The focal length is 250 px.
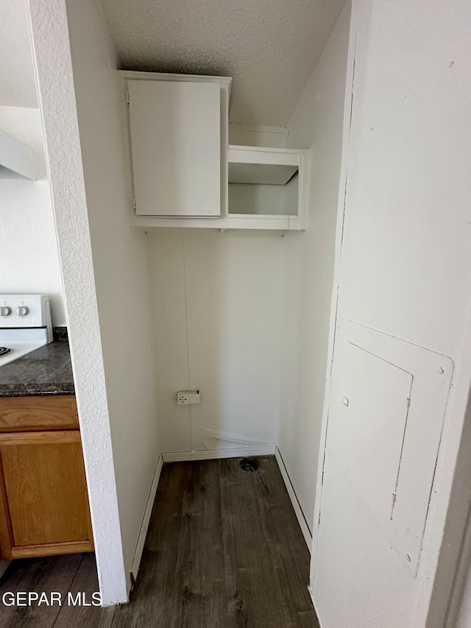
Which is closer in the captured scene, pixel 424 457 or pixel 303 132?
pixel 424 457

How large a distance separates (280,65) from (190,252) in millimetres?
1022

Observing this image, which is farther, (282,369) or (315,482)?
(282,369)

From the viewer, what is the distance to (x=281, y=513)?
1486mm

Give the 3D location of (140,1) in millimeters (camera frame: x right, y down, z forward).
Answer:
(-337, -1114, 899)

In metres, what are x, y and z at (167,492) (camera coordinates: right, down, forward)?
(-0.44, 1.15, 1.63)

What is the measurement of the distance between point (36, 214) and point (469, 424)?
203cm

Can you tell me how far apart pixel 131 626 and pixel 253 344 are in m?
1.42

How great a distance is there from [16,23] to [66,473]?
176 centimetres

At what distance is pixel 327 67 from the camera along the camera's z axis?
3.54 ft

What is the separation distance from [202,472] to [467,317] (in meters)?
1.87

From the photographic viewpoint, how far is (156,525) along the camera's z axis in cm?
142

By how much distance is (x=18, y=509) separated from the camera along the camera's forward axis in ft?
3.57

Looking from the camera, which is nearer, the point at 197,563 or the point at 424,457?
the point at 424,457

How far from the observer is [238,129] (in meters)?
1.62

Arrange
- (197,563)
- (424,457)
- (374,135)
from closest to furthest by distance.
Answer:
(424,457) < (374,135) < (197,563)

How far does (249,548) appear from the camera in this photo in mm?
1295

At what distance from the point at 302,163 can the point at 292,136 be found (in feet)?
1.17

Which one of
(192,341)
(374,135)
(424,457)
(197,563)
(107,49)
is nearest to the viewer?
(424,457)

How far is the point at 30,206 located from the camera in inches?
57.4

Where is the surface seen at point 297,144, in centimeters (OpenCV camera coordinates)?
(36, -98, 146)

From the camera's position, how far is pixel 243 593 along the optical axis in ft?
3.67

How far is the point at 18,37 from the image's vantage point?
39.0 inches
